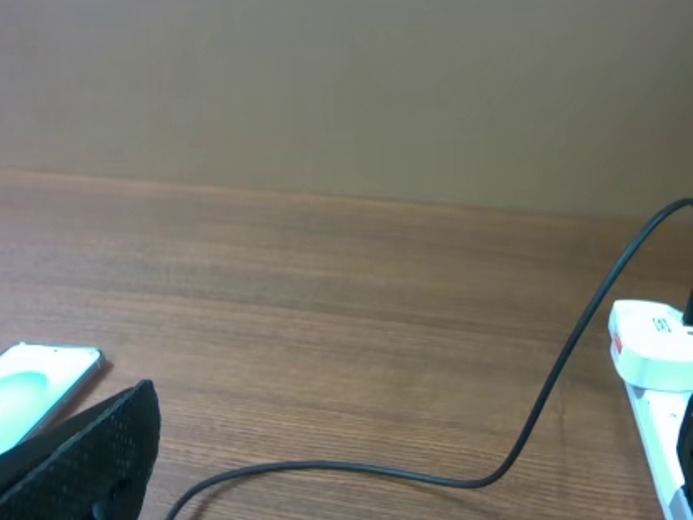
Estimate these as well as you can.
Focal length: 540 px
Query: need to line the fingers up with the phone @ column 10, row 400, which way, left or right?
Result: That's left.
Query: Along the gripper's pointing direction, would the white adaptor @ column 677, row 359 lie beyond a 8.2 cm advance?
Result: yes
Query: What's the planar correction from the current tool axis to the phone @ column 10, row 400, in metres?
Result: To center the phone @ column 10, row 400 on the tool axis, the gripper moves 0.250 m to the left and 0.164 m down.
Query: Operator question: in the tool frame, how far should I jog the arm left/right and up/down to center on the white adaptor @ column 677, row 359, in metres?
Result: The in-plane displacement from the gripper axis to the white adaptor @ column 677, row 359 amounts to 0.153 m to the right and 0.140 m down.
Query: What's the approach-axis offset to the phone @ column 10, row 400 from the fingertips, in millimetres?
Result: About 176 mm along the axis.
